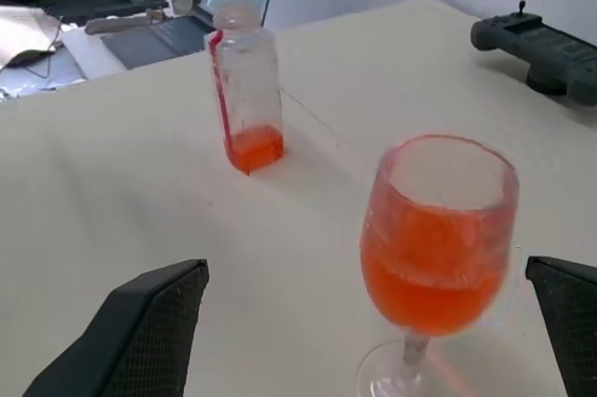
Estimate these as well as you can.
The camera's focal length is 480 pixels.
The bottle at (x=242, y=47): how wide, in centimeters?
5.6
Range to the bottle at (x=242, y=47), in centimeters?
39.8
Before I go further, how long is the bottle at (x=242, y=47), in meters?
0.150
